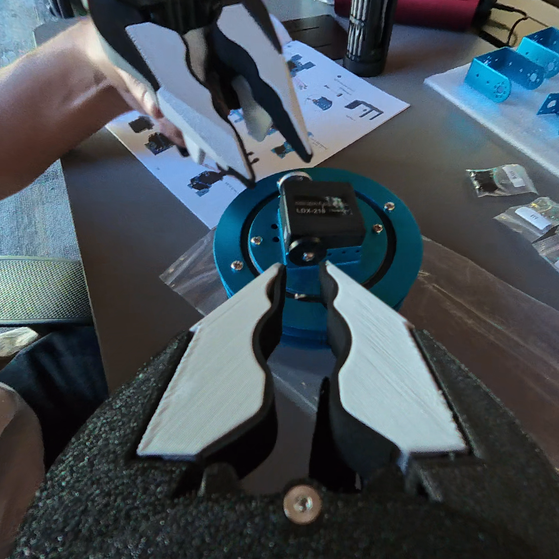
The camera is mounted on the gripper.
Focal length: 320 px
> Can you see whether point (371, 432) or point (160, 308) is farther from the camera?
point (160, 308)
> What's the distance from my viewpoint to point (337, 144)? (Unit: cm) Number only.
35.6
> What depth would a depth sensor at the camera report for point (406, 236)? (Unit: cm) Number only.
18.5
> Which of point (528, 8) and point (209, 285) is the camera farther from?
point (528, 8)
